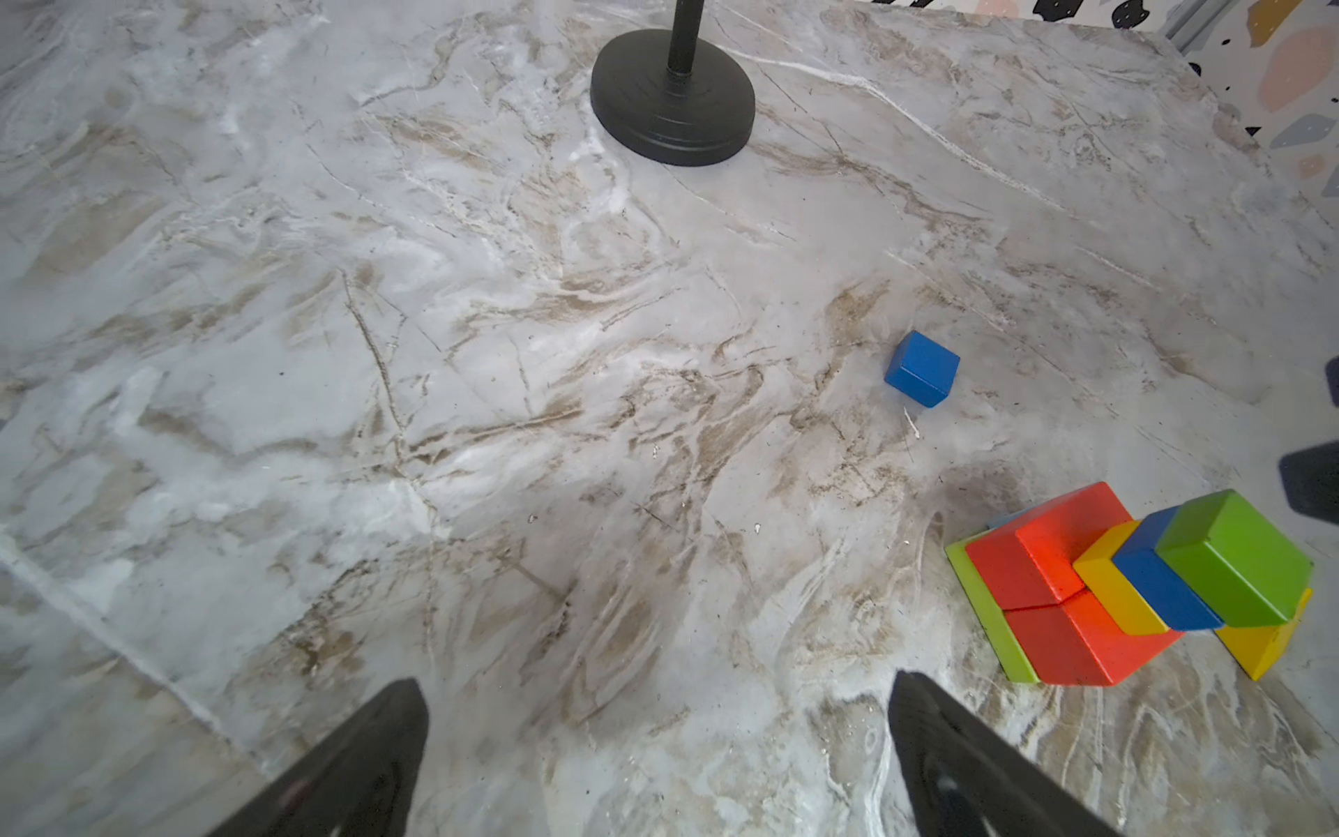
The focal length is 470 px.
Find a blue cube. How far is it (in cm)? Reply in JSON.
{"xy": [923, 370], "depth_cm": 25.7}
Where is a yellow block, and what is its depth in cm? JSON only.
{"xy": [1137, 617], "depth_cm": 17.6}
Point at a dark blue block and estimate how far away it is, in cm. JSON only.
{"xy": [1146, 570], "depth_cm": 16.8}
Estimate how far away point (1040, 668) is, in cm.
20.0
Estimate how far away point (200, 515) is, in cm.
18.9
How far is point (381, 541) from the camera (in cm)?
19.6
